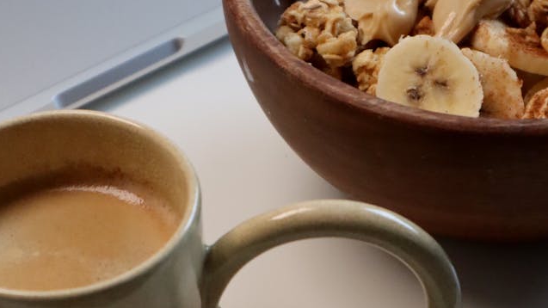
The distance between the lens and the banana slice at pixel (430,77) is 50.8 centimetres.
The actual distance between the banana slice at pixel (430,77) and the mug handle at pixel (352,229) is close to 7.0 centimetres.
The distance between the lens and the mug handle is 45.5 centimetres.
